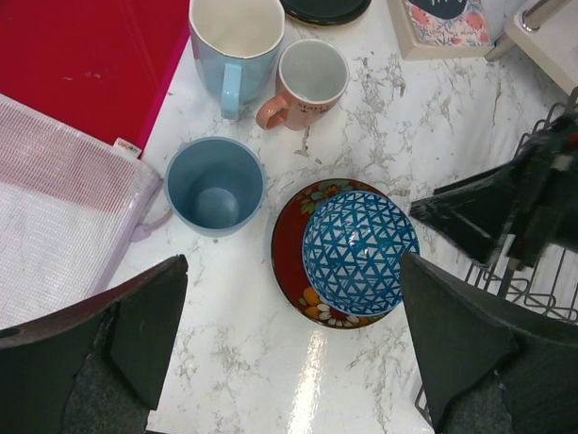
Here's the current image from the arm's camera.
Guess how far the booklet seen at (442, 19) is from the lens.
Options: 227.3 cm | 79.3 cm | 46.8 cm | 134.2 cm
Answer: 46.8 cm
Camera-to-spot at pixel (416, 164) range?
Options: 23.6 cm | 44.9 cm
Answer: 44.9 cm
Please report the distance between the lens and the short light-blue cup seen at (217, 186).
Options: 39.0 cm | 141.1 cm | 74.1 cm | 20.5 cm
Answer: 39.0 cm
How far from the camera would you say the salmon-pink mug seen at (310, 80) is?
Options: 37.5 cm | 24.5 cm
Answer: 37.5 cm
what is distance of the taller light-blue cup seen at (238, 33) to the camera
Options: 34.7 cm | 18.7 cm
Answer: 34.7 cm
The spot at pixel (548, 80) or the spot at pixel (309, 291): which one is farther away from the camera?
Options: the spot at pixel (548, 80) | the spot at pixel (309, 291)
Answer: the spot at pixel (548, 80)
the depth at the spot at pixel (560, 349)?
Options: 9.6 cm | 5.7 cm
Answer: 5.7 cm
